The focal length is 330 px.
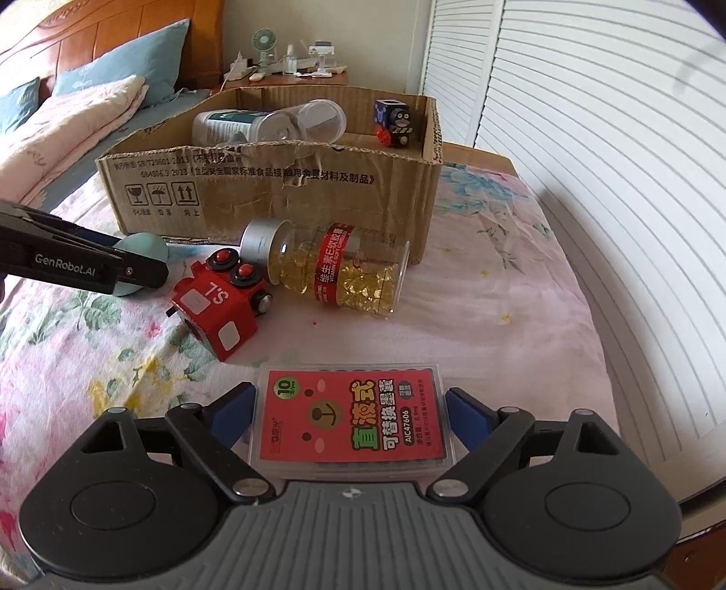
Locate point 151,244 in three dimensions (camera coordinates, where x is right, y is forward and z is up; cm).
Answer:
(-13.8, 20.2, 4.6)

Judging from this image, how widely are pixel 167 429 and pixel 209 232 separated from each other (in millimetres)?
181

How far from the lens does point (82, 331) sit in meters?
0.176

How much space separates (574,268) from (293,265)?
0.410m

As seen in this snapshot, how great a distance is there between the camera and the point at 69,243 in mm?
107

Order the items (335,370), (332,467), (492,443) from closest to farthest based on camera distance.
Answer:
(492,443) < (332,467) < (335,370)

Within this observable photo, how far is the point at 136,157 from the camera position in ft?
0.601

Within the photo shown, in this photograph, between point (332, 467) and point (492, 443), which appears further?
point (332, 467)

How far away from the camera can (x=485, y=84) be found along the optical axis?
0.602m

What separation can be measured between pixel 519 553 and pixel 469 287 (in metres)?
0.196

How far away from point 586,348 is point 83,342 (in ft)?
1.087

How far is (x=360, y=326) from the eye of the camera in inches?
7.56

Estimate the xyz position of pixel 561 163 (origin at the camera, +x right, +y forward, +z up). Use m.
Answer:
(0.317, 0.400, 0.223)

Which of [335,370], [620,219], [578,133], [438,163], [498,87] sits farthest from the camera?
[498,87]

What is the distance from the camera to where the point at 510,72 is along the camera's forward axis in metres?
0.492

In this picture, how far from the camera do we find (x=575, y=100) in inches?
13.16

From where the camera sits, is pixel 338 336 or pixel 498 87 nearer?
pixel 338 336

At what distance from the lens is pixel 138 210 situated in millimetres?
219

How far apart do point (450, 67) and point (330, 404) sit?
117.0 centimetres

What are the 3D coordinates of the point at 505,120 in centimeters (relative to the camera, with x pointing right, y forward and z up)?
(31.2, 55.2, 38.7)

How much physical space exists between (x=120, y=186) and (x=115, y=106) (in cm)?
92.8

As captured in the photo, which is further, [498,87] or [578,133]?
[498,87]

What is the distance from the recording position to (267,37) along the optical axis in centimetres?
95.1
